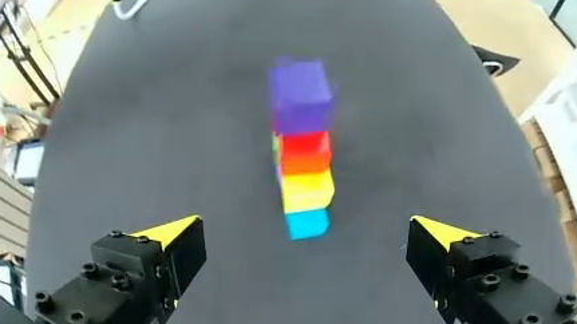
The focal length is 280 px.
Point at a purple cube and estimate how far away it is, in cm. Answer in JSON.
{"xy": [300, 94], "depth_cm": 14.6}
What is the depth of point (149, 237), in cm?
7.6
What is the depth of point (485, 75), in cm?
38.5
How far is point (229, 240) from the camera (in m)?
0.231
